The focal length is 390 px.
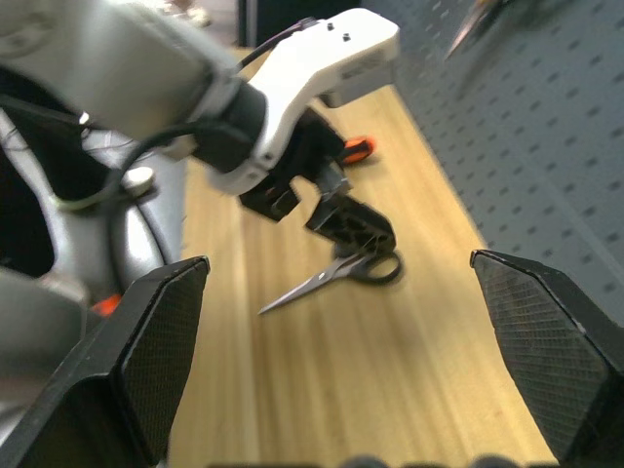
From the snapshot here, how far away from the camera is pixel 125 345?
0.063 metres

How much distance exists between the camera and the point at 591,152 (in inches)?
10.12

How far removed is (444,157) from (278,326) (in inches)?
10.75

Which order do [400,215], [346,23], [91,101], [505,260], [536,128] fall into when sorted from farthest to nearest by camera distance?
[400,215]
[536,128]
[346,23]
[91,101]
[505,260]

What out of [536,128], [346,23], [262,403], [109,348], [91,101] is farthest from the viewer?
[536,128]

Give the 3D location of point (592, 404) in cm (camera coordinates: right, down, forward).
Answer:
(4.6, 2.7, 6.1)

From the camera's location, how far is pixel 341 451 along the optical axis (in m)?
0.242

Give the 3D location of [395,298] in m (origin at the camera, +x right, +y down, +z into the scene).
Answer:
(0.072, 0.053, 0.319)

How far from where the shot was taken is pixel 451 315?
313 mm

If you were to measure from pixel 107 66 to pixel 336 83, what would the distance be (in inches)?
3.90

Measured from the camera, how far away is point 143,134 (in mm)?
167

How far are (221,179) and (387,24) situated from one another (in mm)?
110

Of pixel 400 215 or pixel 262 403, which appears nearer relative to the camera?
pixel 262 403

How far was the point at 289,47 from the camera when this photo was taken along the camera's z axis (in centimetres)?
19.7

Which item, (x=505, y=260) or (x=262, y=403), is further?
(x=262, y=403)

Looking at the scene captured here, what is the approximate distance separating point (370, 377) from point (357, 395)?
0.052 feet

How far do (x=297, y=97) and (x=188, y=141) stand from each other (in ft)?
0.179

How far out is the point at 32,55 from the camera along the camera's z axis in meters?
0.136

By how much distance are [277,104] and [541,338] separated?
15.0cm

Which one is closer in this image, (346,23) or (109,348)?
(109,348)

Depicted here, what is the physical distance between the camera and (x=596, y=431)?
2.46 inches

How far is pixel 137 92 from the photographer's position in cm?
15.3

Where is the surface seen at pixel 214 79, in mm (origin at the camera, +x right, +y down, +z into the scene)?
(-41, -67, 165)
